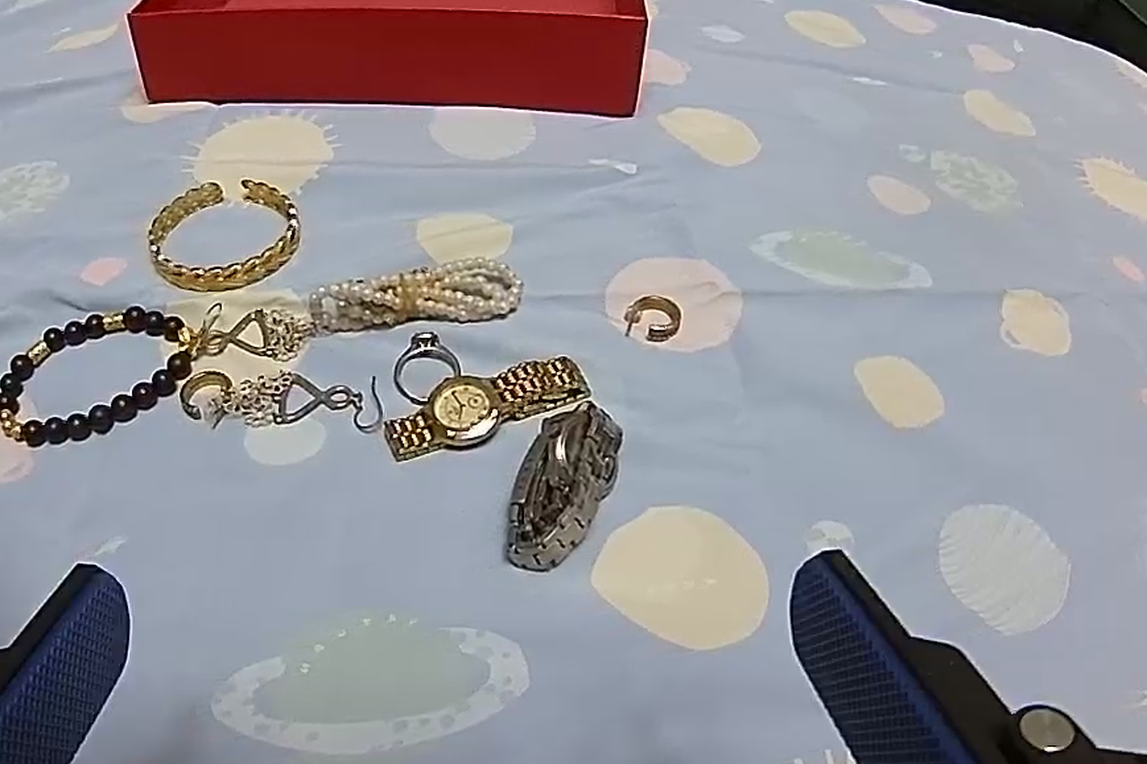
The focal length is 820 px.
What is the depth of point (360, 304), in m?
0.263
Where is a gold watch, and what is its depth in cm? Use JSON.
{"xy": [485, 407], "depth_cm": 23.6}
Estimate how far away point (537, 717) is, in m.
0.175
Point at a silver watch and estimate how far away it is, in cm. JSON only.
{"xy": [564, 486], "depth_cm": 21.0}
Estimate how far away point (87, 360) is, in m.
0.257
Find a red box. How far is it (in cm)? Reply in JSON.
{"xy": [384, 50], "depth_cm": 34.5}
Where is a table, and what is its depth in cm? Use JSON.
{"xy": [1046, 288], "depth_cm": 27.5}
